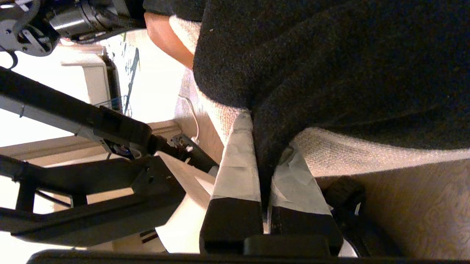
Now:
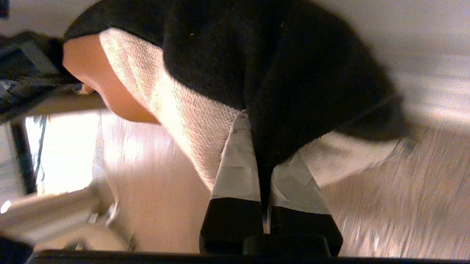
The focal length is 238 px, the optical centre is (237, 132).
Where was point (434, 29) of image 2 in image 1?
out of view
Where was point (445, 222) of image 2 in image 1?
out of view
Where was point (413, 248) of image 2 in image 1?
out of view
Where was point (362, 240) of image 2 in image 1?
out of view
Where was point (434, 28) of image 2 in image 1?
out of view
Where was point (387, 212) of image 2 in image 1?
out of view
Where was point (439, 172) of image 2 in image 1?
out of view
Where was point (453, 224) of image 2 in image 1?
out of view
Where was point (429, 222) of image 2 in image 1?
out of view
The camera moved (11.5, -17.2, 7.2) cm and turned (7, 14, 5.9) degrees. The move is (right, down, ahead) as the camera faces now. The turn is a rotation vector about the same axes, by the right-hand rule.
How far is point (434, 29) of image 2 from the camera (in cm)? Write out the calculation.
Same point in image 1: out of view, so can't triangulate
Depth by eye ≈ 30.9 cm
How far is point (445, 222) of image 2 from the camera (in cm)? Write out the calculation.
Same point in image 1: out of view, so can't triangulate
Depth by eye ≈ 37.7 cm
